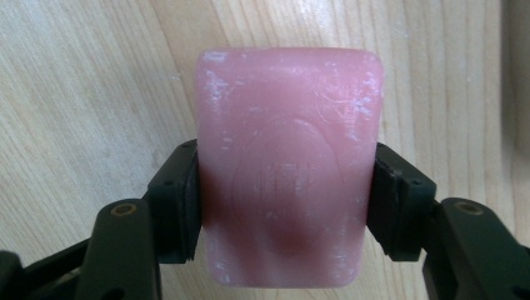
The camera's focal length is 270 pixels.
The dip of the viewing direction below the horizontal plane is 74 deg.
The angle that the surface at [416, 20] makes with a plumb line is 90 deg.
